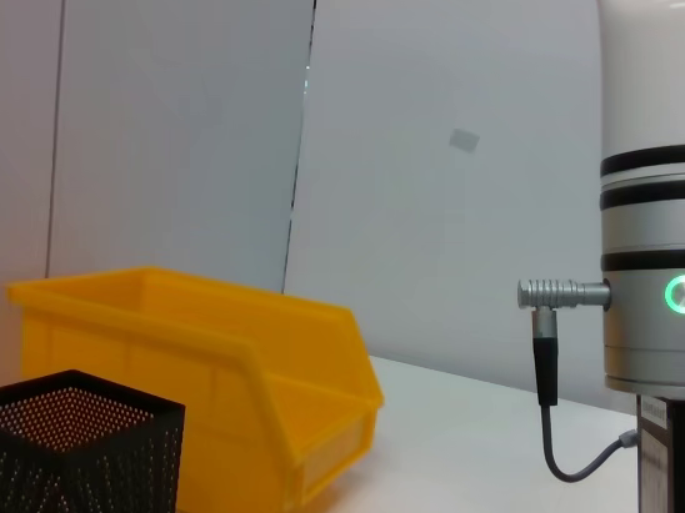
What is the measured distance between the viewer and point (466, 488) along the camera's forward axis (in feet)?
1.842

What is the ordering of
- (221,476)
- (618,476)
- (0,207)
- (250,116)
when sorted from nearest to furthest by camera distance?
1. (221,476)
2. (0,207)
3. (618,476)
4. (250,116)

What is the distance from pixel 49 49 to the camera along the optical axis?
541mm

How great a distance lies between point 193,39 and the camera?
0.695 meters

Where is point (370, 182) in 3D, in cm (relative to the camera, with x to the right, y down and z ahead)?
(3.4, -8.8, 91.0)

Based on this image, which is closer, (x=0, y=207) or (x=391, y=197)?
(x=0, y=207)

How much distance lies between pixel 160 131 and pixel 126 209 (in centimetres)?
7.7

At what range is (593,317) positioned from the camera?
2.758ft

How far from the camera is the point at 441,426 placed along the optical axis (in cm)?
68.9

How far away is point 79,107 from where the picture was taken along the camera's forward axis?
1.893ft

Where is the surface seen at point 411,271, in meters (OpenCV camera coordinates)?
(0.083, 0.018, 0.904)

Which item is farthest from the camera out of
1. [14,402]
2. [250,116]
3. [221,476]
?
[250,116]

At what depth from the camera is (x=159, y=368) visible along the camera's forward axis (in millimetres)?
455

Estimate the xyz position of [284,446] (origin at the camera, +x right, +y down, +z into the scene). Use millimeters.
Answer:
(-32, 106, 424)

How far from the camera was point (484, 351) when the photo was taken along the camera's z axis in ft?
2.903

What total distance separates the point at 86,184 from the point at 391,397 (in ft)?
1.166

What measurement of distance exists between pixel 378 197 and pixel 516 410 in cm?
29.9

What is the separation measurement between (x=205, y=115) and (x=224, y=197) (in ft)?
0.309

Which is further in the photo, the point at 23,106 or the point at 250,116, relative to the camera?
the point at 250,116

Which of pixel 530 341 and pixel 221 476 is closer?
pixel 221 476

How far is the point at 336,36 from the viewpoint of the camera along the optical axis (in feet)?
2.965

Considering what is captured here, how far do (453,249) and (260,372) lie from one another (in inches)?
19.63

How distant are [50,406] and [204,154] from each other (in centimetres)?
41.4
